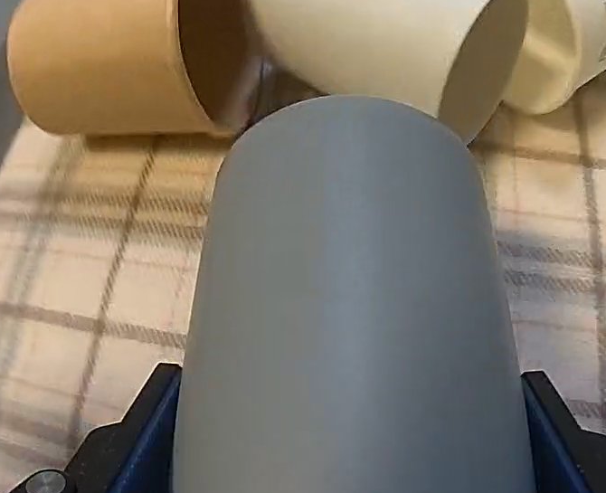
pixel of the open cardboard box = Not visible.
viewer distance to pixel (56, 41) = 19.2 cm.
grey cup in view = YES.
